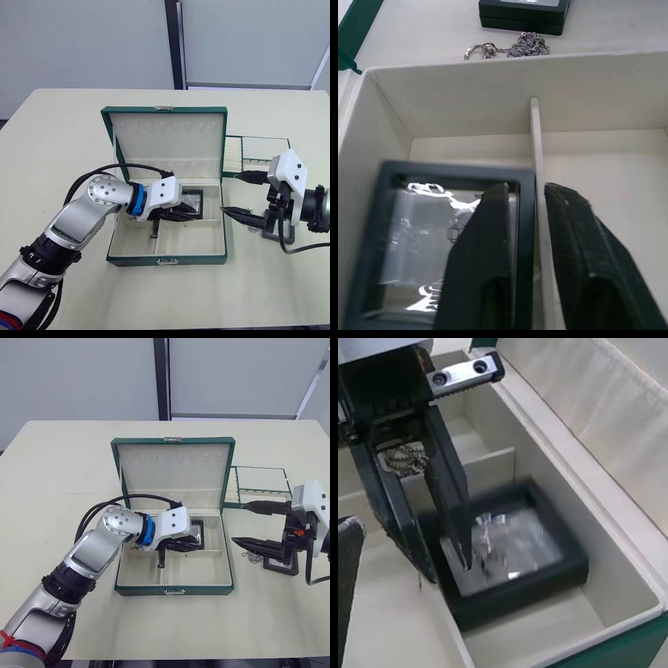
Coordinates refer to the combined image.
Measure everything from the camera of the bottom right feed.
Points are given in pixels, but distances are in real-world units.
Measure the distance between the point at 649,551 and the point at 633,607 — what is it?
1.05 inches

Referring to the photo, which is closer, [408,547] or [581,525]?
[408,547]

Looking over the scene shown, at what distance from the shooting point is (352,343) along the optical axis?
0.154 metres

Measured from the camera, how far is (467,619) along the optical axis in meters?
0.231

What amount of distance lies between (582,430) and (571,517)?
55 millimetres

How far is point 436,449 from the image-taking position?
21.5cm

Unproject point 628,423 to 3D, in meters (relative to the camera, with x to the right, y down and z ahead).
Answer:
(0.066, -0.041, 0.249)

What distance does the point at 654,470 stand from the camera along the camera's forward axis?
0.237m

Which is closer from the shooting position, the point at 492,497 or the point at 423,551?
the point at 423,551

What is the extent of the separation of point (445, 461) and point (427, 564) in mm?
48

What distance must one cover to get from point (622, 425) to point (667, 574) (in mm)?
84

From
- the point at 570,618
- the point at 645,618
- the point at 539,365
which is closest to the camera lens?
the point at 645,618

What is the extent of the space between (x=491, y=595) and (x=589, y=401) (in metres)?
0.124

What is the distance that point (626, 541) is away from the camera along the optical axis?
22.7 cm

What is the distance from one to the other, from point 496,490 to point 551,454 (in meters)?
0.042

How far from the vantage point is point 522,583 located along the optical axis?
0.239 m

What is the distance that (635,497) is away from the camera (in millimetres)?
246

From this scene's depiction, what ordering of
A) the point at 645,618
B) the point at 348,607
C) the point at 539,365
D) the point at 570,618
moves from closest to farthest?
1. the point at 348,607
2. the point at 645,618
3. the point at 570,618
4. the point at 539,365

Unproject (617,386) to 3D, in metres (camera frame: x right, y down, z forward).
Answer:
(0.061, -0.062, 0.252)

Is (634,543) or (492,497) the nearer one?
(634,543)

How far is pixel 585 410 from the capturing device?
276 millimetres

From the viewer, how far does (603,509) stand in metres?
0.242

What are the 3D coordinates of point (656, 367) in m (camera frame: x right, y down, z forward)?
(0.074, -0.065, 0.229)
